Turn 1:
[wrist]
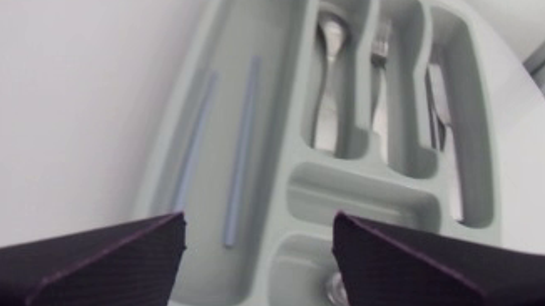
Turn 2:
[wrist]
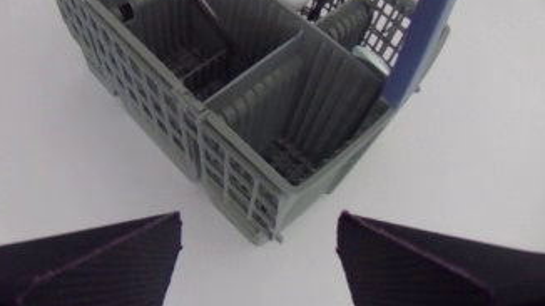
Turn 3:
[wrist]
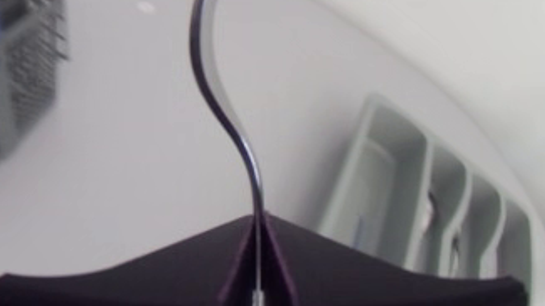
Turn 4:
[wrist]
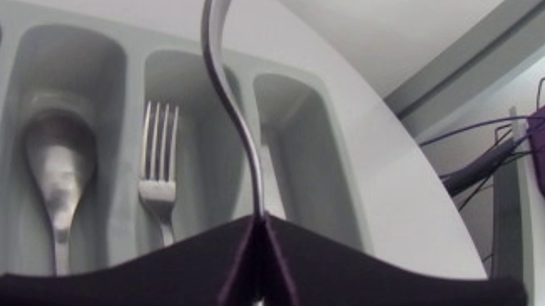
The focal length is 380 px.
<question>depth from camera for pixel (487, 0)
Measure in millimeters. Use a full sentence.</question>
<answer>Measured from the camera, pixel (487, 0) is 608 mm away.</answer>
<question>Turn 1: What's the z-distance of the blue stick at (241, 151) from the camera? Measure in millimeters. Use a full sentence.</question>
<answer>The blue stick at (241, 151) sits 298 mm from the camera.</answer>
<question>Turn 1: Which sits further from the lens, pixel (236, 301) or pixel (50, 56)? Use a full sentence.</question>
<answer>When pixel (50, 56) and pixel (236, 301) are compared by camera distance, the farther is pixel (50, 56).</answer>
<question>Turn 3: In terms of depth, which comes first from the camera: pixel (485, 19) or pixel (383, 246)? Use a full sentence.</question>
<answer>Comparing pixel (485, 19) and pixel (383, 246), the smaller distance from the camera belongs to pixel (383, 246).</answer>
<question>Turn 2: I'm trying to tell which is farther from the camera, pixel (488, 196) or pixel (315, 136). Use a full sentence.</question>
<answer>Given pixel (488, 196) and pixel (315, 136), the farther one from the lens is pixel (488, 196).</answer>
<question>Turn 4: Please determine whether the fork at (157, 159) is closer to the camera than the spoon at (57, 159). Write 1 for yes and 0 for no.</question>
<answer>0</answer>
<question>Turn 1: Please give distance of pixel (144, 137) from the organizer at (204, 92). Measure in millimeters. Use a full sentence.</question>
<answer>The distance from pixel (144, 137) to the organizer at (204, 92) is 65 mm.</answer>
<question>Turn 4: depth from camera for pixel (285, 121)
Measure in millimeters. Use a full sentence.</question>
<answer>From where the picture was taken, pixel (285, 121) is about 267 mm away.</answer>
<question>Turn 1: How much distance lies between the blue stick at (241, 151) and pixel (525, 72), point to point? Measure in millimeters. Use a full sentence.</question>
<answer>In the real scene, the blue stick at (241, 151) and pixel (525, 72) are separated by 470 mm, point to point.</answer>
